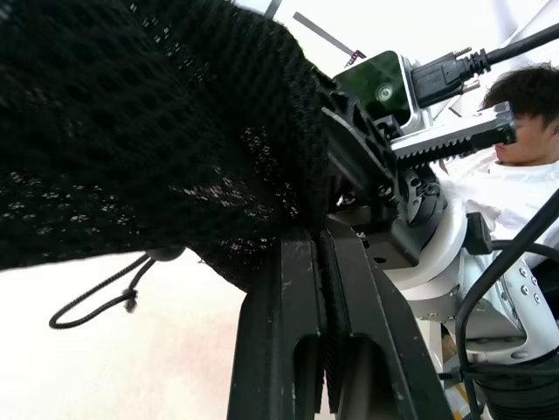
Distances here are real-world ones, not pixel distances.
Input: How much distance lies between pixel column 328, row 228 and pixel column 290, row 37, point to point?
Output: Around 4.6 cm, point to point.
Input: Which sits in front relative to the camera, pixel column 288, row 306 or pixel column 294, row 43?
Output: That would be pixel column 288, row 306.
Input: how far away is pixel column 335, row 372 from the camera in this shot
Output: It's about 6.2 cm away.
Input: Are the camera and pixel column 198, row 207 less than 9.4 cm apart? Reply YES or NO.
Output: YES.
